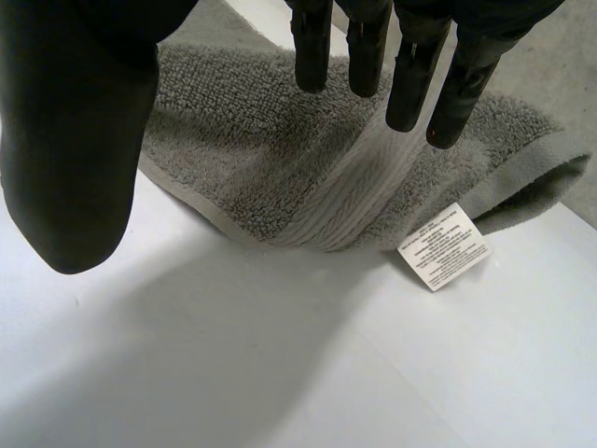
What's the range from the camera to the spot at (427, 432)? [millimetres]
Estimated at 196 millimetres.
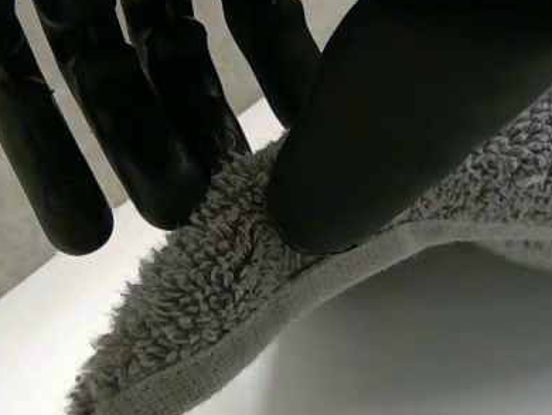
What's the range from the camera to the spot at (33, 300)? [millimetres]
Estimated at 548 millimetres.
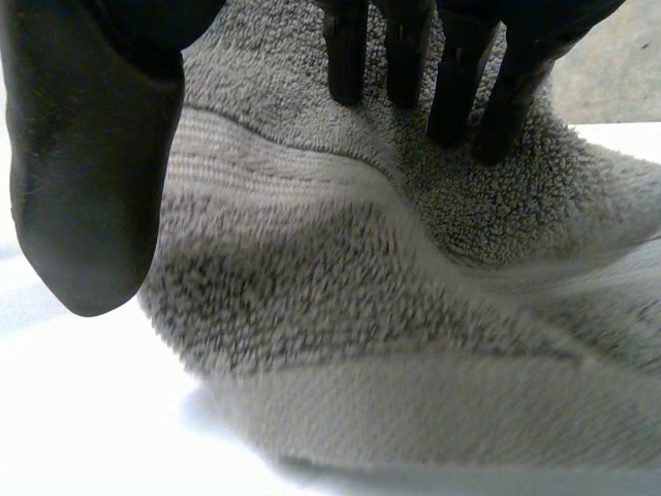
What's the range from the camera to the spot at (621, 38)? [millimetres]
Estimated at 565 millimetres.
